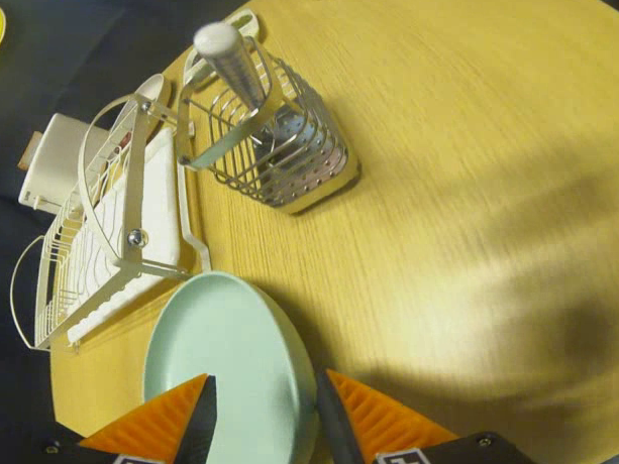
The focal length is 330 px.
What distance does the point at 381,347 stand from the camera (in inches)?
6.61

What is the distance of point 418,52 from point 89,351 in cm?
60.5

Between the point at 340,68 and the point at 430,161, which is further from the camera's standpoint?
the point at 340,68

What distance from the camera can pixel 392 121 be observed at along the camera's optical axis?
219mm

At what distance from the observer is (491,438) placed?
6.8 centimetres

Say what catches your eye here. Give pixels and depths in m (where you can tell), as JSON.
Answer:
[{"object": "dish rack", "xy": [111, 226], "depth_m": 0.442}, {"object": "plate", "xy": [232, 378]}, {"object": "wire basket", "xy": [283, 145]}, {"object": "spoon", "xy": [235, 70], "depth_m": 0.107}, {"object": "desk", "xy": [470, 206], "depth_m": 0.168}]

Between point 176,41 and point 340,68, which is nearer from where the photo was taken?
point 340,68

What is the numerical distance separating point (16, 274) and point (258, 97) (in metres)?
1.057

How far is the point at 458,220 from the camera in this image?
0.555ft

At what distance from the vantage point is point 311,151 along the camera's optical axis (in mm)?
202

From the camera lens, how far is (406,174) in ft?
0.652

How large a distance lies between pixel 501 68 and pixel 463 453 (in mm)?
251

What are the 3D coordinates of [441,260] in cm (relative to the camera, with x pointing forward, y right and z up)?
(16.7, 7.1, -1.7)

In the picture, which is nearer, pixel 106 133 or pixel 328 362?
pixel 328 362

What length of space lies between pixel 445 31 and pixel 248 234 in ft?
0.883

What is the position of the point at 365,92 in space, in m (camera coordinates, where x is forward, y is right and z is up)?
(0.245, 0.048, 0.130)

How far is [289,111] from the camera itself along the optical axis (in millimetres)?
177

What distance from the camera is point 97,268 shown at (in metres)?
0.430
